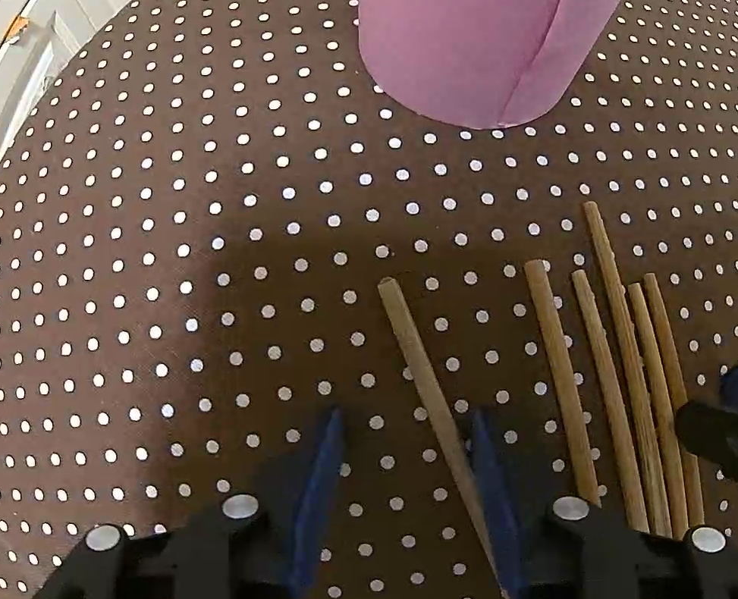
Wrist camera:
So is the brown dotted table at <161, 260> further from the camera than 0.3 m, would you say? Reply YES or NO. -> NO
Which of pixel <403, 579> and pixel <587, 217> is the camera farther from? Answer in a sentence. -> I think pixel <587, 217>.
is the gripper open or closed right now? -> it's open
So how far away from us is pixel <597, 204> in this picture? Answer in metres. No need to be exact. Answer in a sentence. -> Pixel <597, 204> sits about 0.13 m away.
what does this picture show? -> a gripper is reaching over a brown surface with white polka dots, where some thin wooden sticks lie near the base of a pink object.
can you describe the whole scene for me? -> a dark gripper with blue-lined fingers comes in from the bottom over a brown surface covered in white dots. one thin wooden stick lies by the fingers, and a group of similar sticks is off to the right. the lower part of a smooth pink object shows at the top, and there's something pale in the top left corner beyond the surface.
